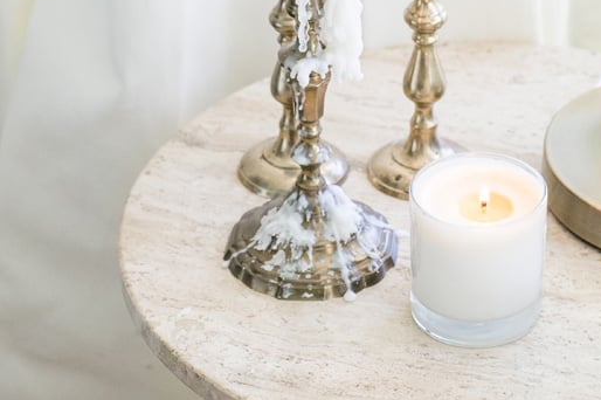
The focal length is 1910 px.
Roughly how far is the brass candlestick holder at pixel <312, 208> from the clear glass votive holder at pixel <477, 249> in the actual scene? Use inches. around 4.7 inches
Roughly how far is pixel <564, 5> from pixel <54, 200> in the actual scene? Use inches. around 15.7 inches
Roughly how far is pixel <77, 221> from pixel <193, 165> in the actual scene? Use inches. around 9.5 inches
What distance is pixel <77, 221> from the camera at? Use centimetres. around 140.9 centimetres
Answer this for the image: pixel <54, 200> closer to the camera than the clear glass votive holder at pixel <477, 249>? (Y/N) N
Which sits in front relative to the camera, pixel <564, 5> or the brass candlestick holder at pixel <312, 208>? the brass candlestick holder at pixel <312, 208>
